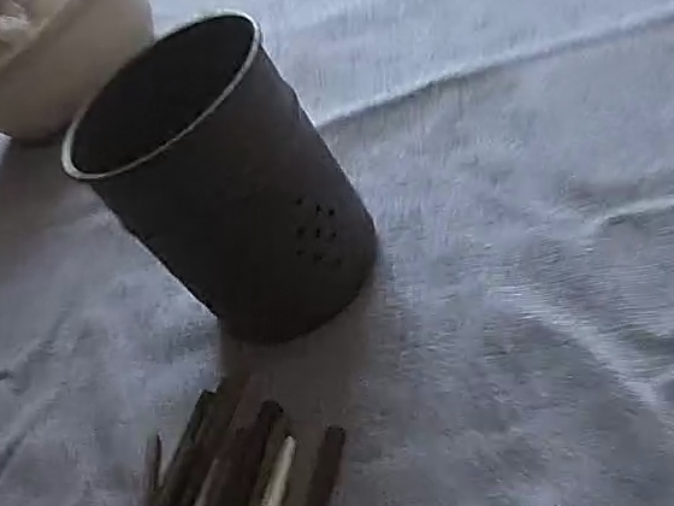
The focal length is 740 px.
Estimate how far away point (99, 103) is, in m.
0.26
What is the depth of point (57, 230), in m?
0.42
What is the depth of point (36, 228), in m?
0.44
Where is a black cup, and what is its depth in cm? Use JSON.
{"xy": [199, 143], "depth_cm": 21.3}
